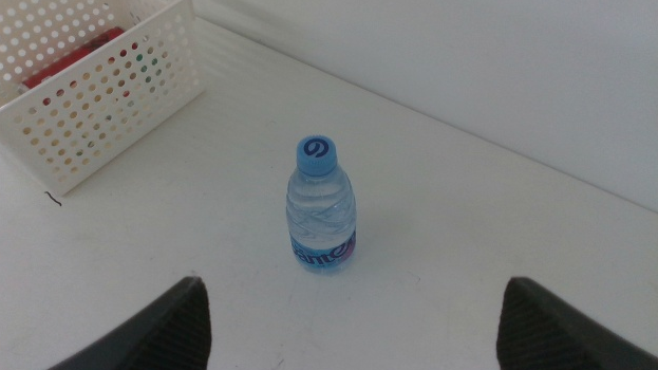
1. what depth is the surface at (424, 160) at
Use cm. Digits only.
59.3
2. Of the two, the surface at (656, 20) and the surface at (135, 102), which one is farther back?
surface at (135, 102)
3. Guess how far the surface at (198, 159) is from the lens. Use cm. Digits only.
59.3
